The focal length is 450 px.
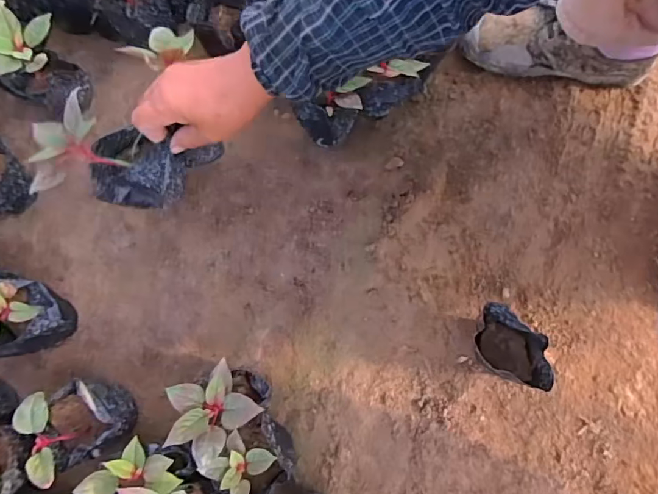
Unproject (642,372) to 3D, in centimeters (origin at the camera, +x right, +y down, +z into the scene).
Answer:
(36.0, 14.4, 49.6)

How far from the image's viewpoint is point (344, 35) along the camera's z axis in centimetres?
35.9

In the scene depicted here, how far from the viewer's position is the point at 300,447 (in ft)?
1.62

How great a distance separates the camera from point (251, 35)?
0.37m

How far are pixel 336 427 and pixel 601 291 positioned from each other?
35.2 centimetres

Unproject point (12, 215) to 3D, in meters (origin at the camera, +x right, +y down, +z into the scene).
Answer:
(-0.390, -0.039, 0.578)

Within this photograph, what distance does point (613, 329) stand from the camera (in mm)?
510

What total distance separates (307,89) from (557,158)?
0.37 metres

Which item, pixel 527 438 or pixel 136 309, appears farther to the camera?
pixel 136 309

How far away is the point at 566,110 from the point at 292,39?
0.41 m

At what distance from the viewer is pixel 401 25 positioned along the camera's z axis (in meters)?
0.34

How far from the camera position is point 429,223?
0.56 m

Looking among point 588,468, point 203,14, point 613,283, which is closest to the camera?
point 588,468

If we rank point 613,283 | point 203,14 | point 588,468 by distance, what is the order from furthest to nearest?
point 203,14 > point 613,283 > point 588,468

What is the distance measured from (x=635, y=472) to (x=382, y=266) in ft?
1.16

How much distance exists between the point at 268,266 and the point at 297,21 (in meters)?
0.28

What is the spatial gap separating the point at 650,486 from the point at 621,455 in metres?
0.04

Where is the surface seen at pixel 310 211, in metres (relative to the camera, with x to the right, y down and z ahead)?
(-0.023, -0.044, 0.566)

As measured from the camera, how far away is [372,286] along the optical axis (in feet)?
1.77

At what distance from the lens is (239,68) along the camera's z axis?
0.41m

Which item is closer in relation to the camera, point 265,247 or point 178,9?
point 265,247

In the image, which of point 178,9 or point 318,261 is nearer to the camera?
point 318,261

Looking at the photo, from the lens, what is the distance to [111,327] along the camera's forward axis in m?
0.53
